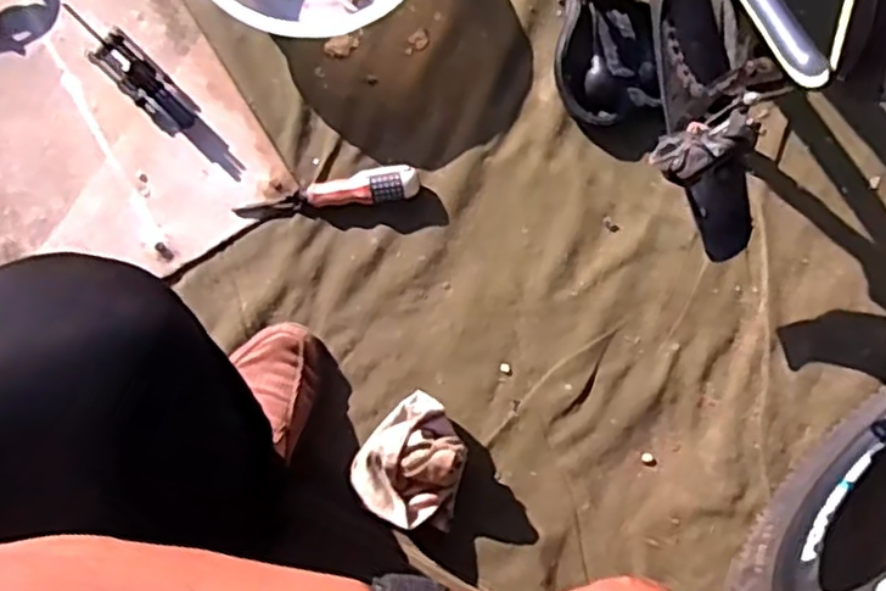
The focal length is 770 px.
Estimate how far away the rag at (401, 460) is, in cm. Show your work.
Opposite edges: (413, 392), (413, 531)
True span across the view: about 13.4 cm
Span in pixels = 531 - 392 = 139 px
Depth = focal length * true span / span in pixels = 770 * 13.4 / 139 = 74.2 cm
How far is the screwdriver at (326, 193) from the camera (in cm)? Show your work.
Opposite edges: (235, 208), (421, 181)
True span across the view: about 19.7 cm
Span in pixels = sqrt((421 - 235)^2 + (208 - 181)^2) = 188 px
Depth = focal length * true span / span in pixels = 770 * 19.7 / 188 = 80.7 cm
